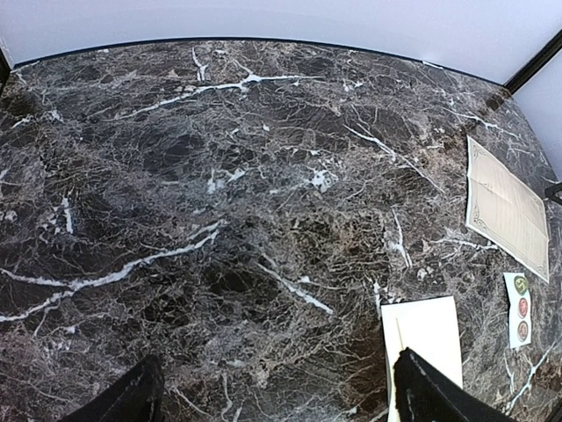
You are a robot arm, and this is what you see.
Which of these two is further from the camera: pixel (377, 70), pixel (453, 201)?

Checking pixel (377, 70) against pixel (453, 201), the farther from the camera turns out to be pixel (377, 70).

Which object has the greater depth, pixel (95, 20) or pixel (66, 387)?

From the camera's viewpoint, the farther of pixel (95, 20) and pixel (66, 387) is pixel (95, 20).

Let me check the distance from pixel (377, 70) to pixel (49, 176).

The real-world distance between pixel (377, 70) and pixel (49, 176) is approximately 19.2in.

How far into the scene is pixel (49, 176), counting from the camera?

Looking through the camera, pixel (49, 176) is about 9.9in away.

